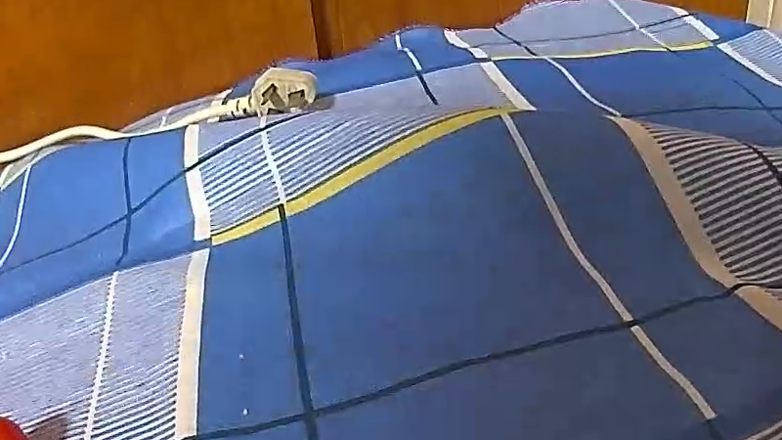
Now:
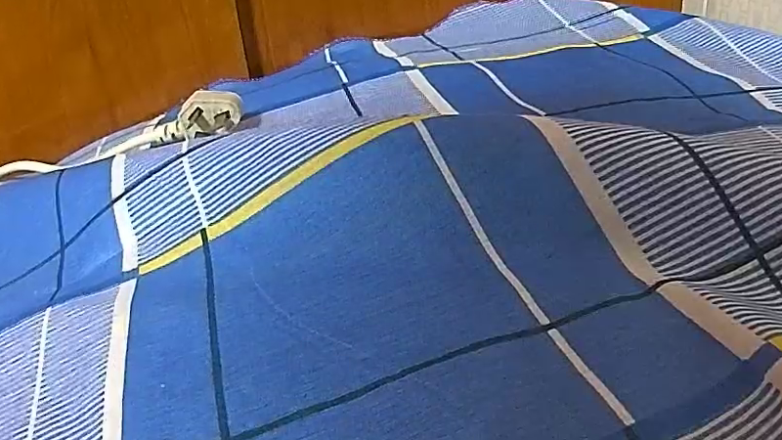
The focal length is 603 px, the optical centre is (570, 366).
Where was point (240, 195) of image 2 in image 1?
[320, 173]
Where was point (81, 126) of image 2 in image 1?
[145, 95]
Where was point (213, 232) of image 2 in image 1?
[291, 208]
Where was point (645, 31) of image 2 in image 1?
[714, 39]
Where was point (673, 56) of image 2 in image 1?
[743, 66]
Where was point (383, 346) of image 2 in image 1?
[471, 331]
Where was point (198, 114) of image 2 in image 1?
[273, 91]
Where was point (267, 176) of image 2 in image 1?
[349, 157]
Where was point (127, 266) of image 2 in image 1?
[200, 235]
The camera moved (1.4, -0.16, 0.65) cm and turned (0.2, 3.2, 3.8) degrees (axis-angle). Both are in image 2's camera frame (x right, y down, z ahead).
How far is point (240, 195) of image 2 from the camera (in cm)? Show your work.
In image 1: (320, 173)
Lens distortion: too large to triangulate
Estimated depth ≈ 20.8 cm
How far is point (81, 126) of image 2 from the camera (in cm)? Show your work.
In image 1: (145, 95)
Lens distortion: too large to triangulate
Estimated depth ≈ 30.6 cm
